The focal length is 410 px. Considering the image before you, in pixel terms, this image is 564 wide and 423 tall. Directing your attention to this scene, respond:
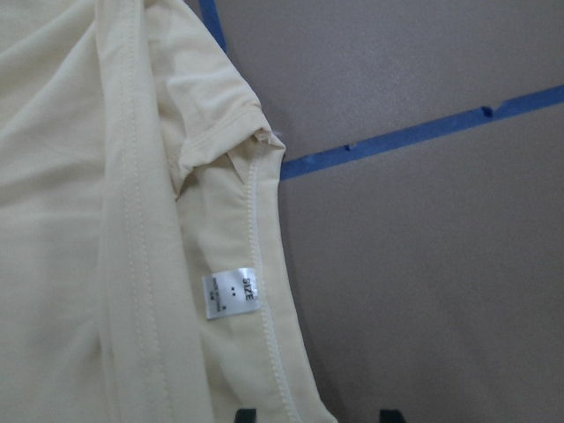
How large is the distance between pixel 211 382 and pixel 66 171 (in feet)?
0.462

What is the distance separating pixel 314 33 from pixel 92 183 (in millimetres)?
154

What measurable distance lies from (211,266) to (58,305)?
7.9 centimetres

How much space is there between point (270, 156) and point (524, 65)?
0.482 ft

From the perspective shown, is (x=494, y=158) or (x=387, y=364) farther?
(x=494, y=158)

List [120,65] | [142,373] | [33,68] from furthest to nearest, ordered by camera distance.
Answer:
[33,68]
[120,65]
[142,373]

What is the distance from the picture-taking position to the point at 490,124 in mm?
211

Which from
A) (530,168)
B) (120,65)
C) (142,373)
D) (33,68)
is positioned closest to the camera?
(142,373)

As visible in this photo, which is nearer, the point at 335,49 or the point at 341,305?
the point at 341,305

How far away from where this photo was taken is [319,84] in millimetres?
231

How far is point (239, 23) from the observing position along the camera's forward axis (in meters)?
0.253

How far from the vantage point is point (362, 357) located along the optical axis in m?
0.179

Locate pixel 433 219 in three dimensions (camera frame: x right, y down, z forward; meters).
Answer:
(0.072, 0.005, 0.196)

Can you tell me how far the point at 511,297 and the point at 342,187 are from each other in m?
0.091

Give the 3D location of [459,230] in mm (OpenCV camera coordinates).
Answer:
(83, 10, 193)

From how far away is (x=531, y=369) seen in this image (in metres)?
0.170

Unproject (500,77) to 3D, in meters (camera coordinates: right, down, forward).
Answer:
(0.118, -0.072, 0.220)

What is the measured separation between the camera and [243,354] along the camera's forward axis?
0.183 metres

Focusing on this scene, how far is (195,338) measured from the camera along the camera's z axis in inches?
7.16

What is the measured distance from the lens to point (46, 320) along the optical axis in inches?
7.89

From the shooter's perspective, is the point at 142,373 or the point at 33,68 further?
the point at 33,68

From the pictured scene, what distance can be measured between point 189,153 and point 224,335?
9.3 cm

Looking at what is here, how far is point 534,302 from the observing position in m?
0.178
